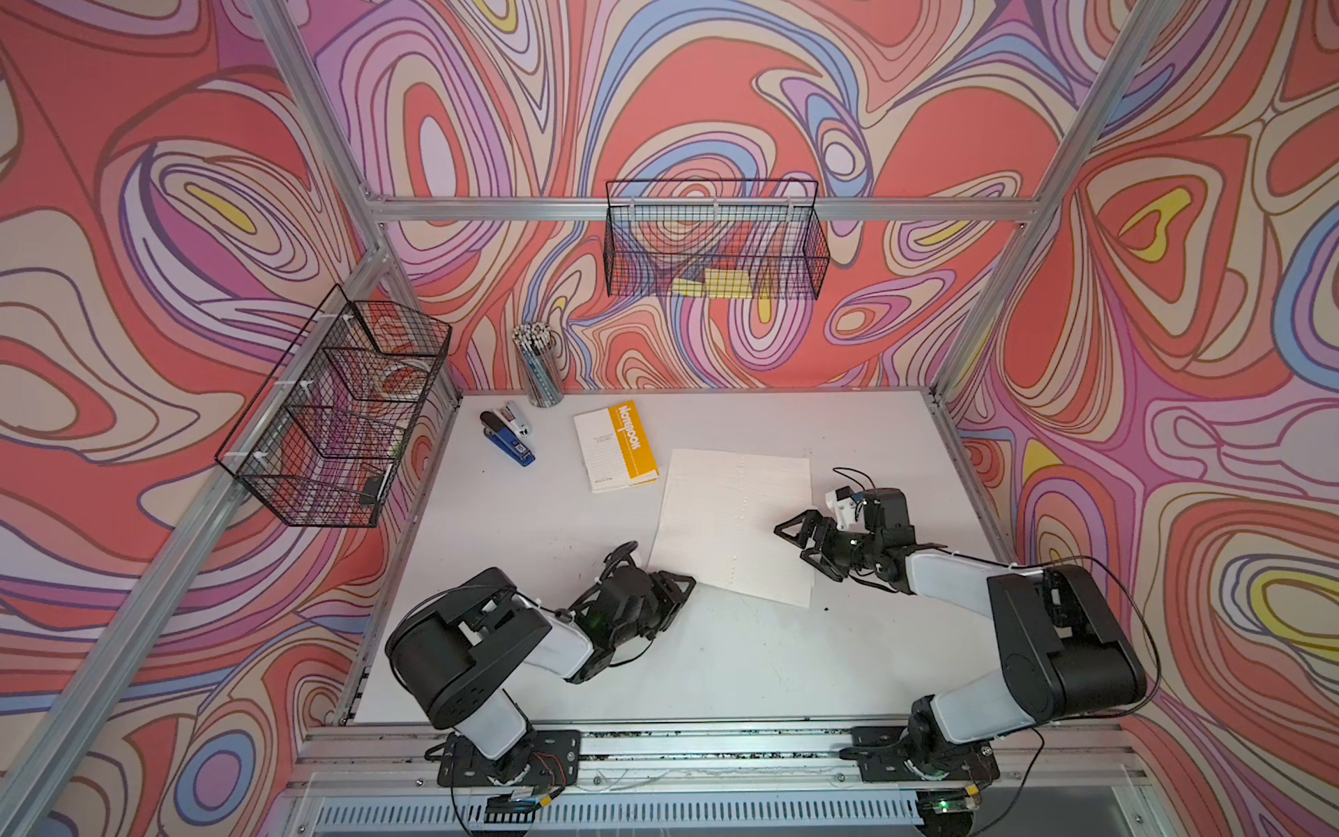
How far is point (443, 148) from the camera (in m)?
0.846
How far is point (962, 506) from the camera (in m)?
1.041
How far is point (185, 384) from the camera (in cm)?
57.6
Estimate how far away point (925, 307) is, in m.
1.096
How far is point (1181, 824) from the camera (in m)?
0.692
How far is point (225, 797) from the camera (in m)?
0.632
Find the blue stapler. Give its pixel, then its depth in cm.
(492, 426), 108.6 cm
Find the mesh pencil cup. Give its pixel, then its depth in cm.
(534, 340), 106.7 cm
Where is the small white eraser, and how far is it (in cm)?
(508, 409), 115.6 cm
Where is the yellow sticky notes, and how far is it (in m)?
(713, 284), 0.837 m
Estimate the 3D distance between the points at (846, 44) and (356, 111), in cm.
75.8
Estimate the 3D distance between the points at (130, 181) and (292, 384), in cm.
26.5
